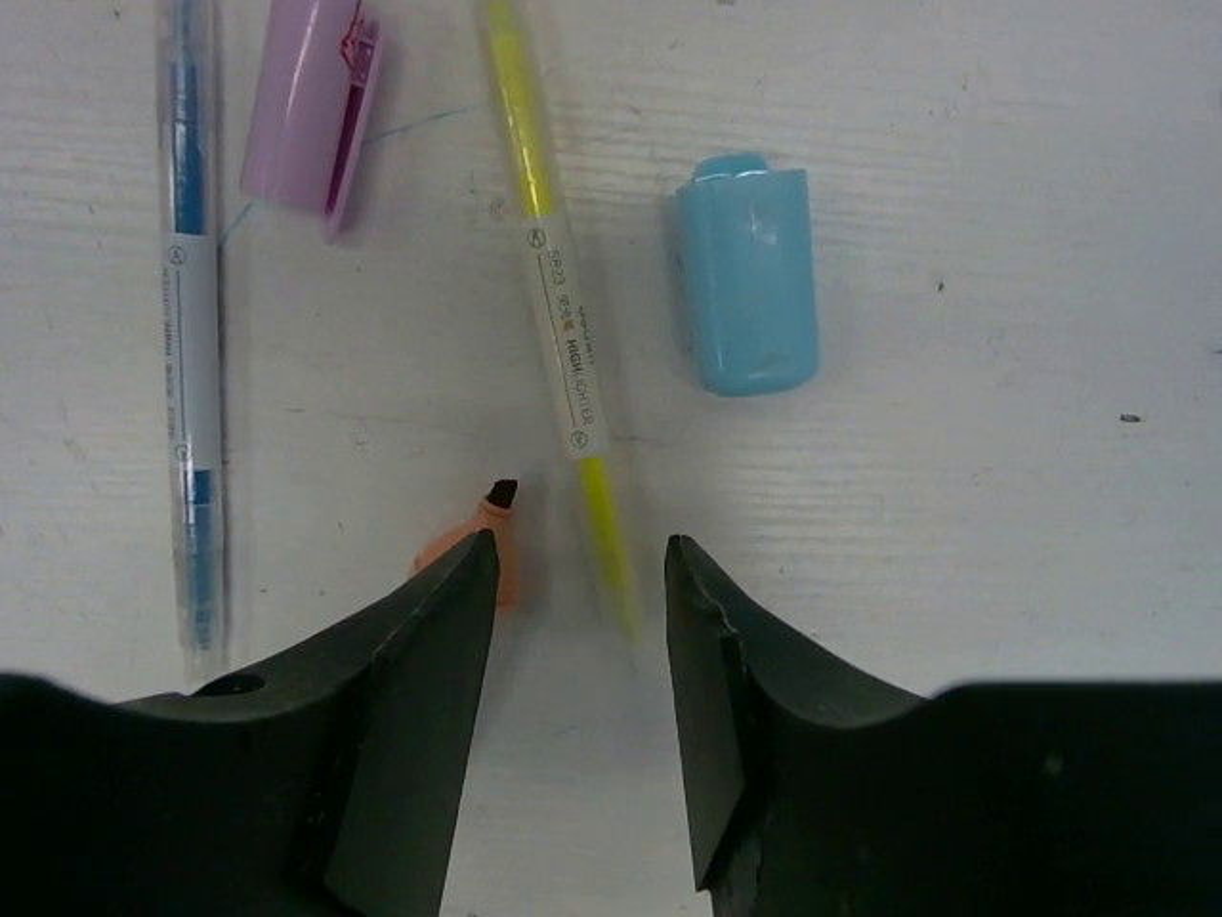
the blue highlighter major axis length: 4.7 cm
the blue pen distance to camera: 15.8 cm
width of the blue highlighter in scene: 2.3 cm
distance camera to the blue highlighter: 13.4 cm
